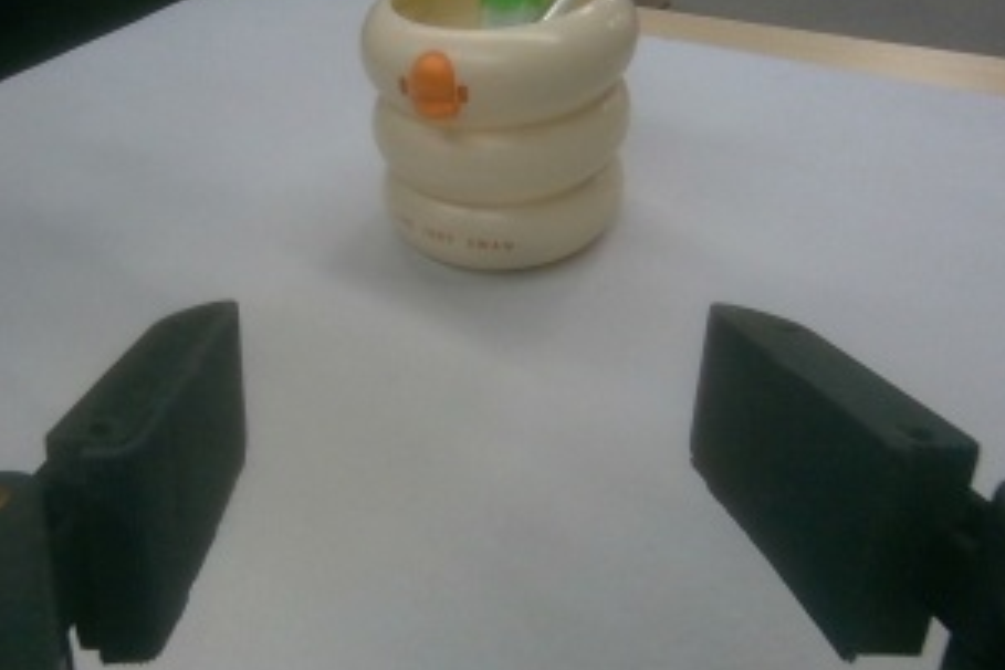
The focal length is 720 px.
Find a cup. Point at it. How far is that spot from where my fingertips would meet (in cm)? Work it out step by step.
Where the fingertips would meet: at (460, 354), depth ≈ 11.2 cm
Cup: at (499, 97), depth ≈ 23.9 cm
Ahead = object depth - fingertip depth = 23.9 - 11.2 = 12.7 cm
Right of the fingertips ≈ 2.3 cm
Down from the fingertips ≈ -7.6 cm
Distance = √(ahead² + right² + down²) = √(12.7² + 2.3² + (-7.6)²) = 15.0 cm
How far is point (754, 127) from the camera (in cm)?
36.1
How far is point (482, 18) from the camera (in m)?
0.281
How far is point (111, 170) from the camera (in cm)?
39.8
